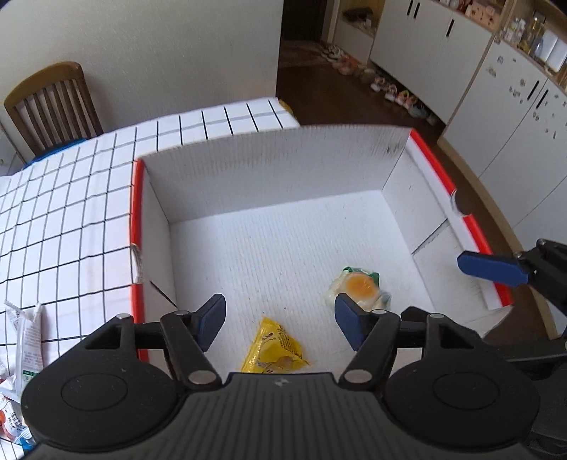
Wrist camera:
**Question:** i need the depth for the spot at pixel [400, 257]
[1] 0.26 meters
[2] 0.19 meters
[3] 0.13 meters
**Answer:** 1

**Question:** distance camera the spot at pixel [348, 168]
[1] 0.26 meters
[2] 2.22 meters
[3] 0.53 meters
[4] 1.08 meters
**Answer:** 1

**Question:** Distance to the spot at pixel [193, 101] exceeds distance to the spot at pixel [135, 141] by how much?
[1] 0.61 meters
[2] 0.99 meters
[3] 0.23 meters
[4] 0.37 meters
**Answer:** 1

